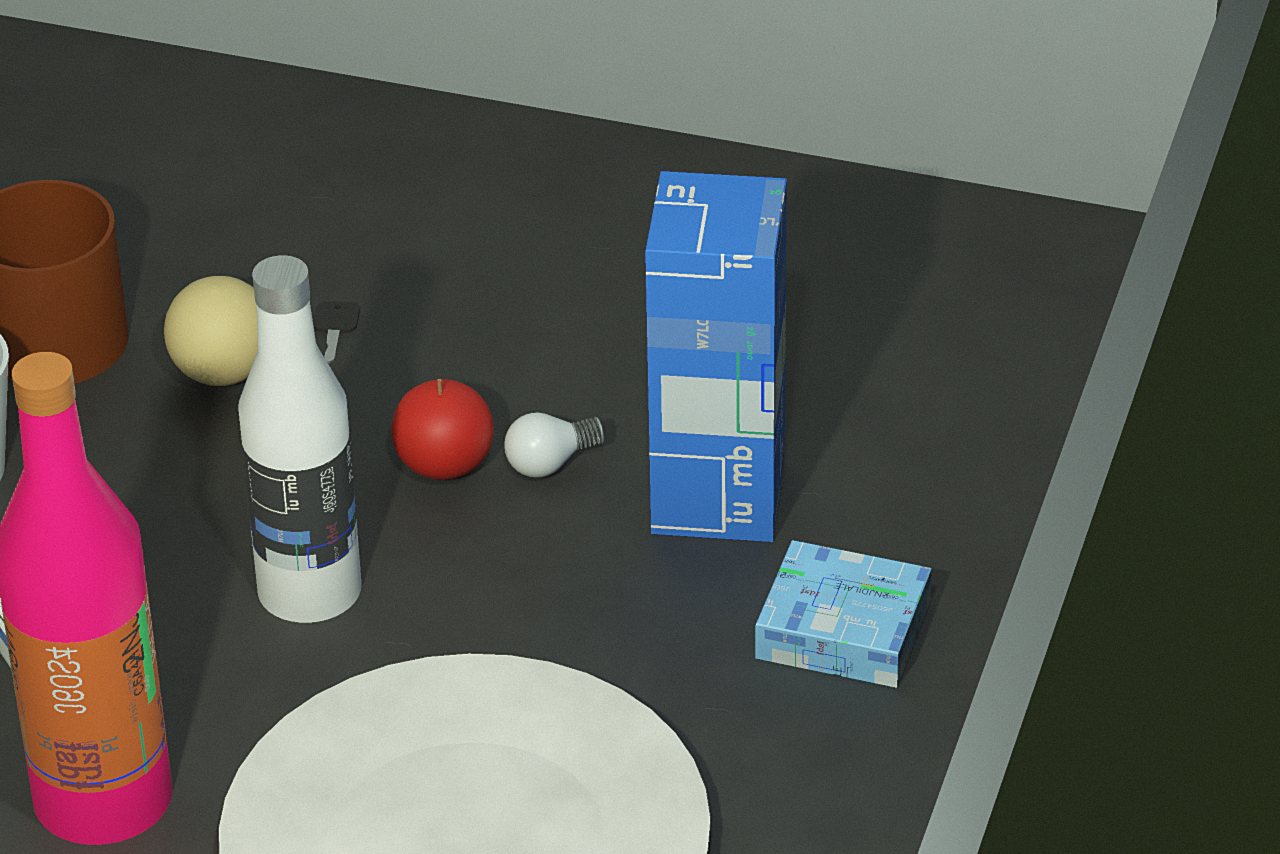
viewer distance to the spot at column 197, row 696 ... 2.33 m.
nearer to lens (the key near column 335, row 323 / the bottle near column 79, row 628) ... The bottle.
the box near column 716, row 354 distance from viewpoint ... 2.33 m.
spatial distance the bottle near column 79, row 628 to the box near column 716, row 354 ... 0.41 m.
